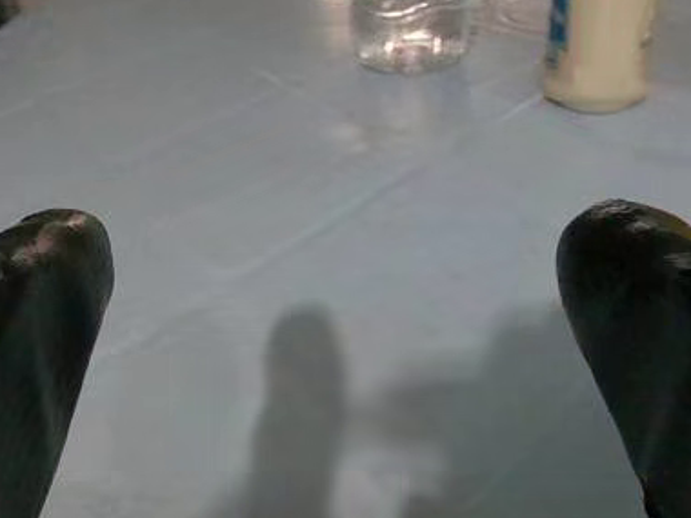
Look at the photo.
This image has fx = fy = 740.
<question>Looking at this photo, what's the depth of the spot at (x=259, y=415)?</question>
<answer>0.200 metres</answer>
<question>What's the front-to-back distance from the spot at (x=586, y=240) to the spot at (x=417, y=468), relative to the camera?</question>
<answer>0.087 metres</answer>
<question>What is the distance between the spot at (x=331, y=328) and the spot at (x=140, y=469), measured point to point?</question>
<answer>0.069 metres</answer>
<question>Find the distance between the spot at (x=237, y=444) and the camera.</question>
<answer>0.193 metres</answer>
